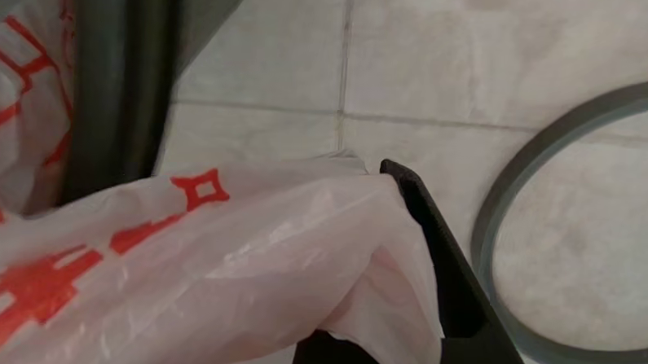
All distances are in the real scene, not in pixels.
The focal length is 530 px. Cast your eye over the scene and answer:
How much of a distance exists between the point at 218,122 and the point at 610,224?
294mm

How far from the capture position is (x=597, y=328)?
429mm

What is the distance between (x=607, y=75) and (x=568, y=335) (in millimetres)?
225

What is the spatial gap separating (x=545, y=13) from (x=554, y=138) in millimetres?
82

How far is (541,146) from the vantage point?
1.155 feet

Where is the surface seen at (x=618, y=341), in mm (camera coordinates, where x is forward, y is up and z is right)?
(434, -135, 249)

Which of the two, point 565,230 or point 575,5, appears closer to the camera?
point 575,5

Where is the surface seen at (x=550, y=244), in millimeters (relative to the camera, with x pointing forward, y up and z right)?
(394, -48, 172)

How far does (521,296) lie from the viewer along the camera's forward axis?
0.419 metres

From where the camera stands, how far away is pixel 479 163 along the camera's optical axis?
0.367 meters

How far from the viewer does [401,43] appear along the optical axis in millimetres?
333

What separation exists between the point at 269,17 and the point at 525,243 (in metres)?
0.248

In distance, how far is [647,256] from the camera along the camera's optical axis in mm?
392

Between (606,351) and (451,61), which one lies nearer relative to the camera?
(451,61)

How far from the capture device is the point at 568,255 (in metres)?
0.397

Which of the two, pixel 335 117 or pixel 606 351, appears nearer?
pixel 335 117

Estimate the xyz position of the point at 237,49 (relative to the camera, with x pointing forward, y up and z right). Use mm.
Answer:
(344, 86, -56)

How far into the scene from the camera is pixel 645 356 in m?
0.431

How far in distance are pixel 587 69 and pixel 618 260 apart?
15.9 cm

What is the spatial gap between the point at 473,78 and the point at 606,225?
0.157 m

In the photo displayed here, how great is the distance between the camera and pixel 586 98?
0.339m
